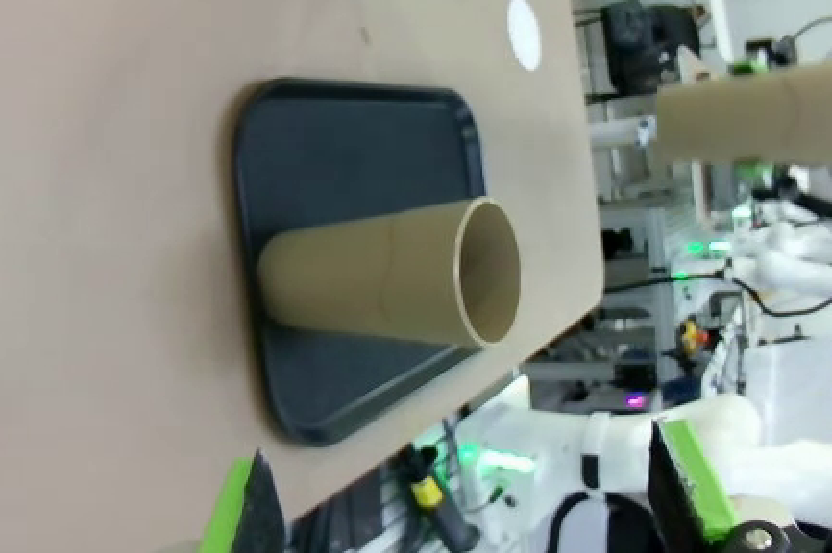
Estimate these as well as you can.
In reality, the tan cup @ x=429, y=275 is 7.1 centimeters wide.
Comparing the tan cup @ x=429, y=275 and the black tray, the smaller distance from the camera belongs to the tan cup.
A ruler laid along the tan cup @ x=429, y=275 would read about 16.6 centimeters.
